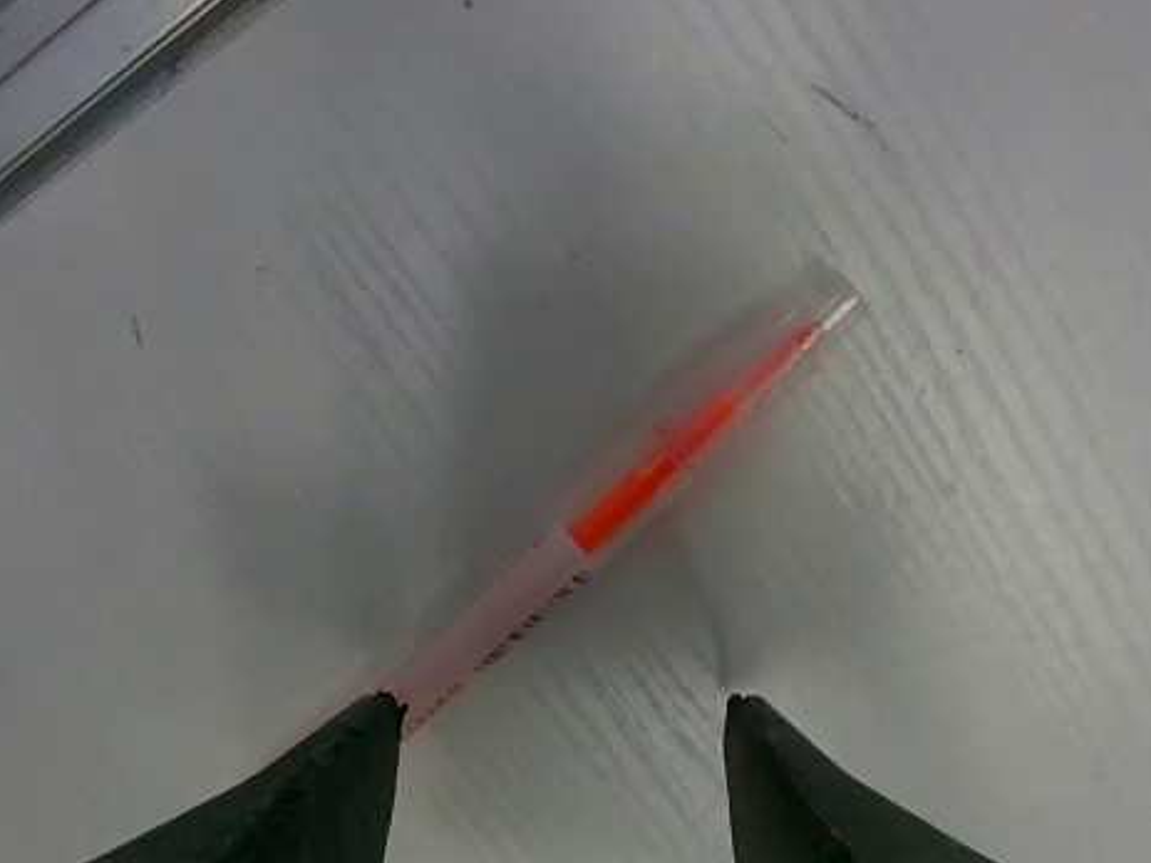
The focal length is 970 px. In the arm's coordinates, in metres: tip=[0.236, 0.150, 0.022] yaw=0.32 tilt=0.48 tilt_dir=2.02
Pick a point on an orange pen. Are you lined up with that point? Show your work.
Orange pen: at (819, 306)
Where the gripper would land: (584, 669)
Gap right in the image ≈ 0.034 m
Gap up in the image ≈ 0.060 m
Image right, in the arm's axes = (cos(yaw), sin(yaw)) = (cos(0.32), sin(0.32)) = (0.949, 0.315)
Image up, in the arm's axes = (-sin(yaw), cos(yaw)) = (-0.315, 0.949)
Move = gap right · image right + gap up · image up = 0.034 · (0.949, 0.315) + 0.060 · (-0.315, 0.949) = (0.013, 0.068) m
New position = tip + move = (0.236, 0.150) + (0.013, 0.068) = (0.249, 0.218) m
Length of the move = √(0.013² + 0.068²) = 0.069 m
Lined up (within 0.02 m)? 0.069 ≥ 0.02, so no
